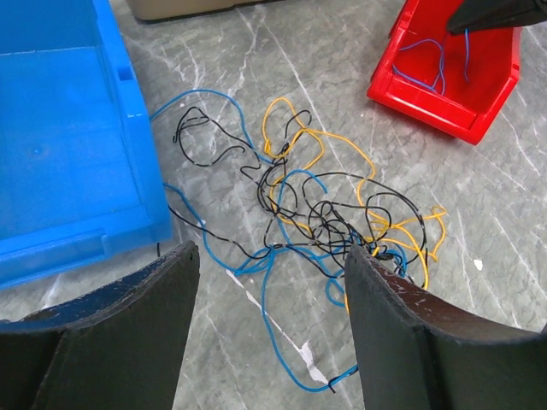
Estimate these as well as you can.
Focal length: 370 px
From the lens, the spot at (110, 196) is about 28.8 cm away.
The image puts the two-compartment blue bin at (37, 145) at a depth of 29.7 cm.
The estimated depth of the spot at (178, 229) from the camera is 28.9 cm.
